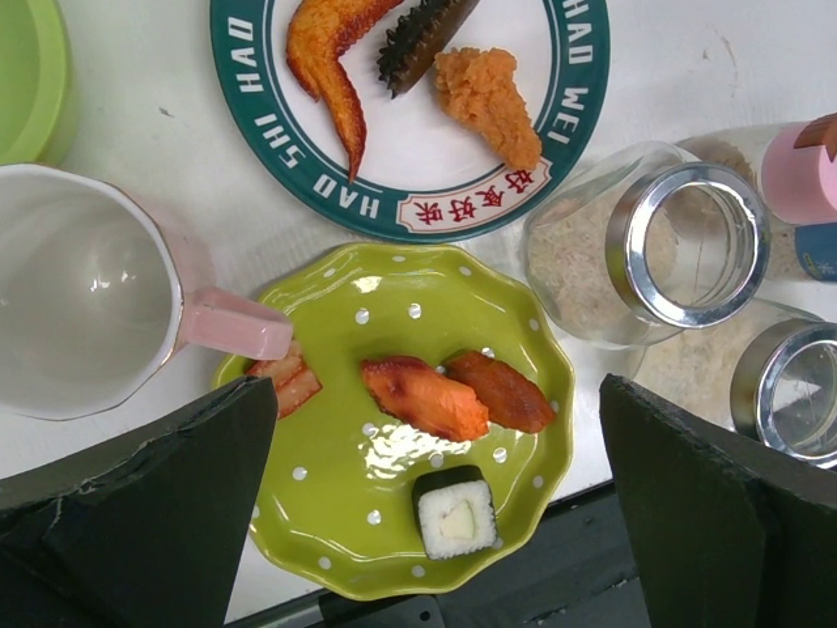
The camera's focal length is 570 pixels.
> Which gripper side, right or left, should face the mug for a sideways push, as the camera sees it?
Left
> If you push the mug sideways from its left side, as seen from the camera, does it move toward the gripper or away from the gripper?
Toward the gripper
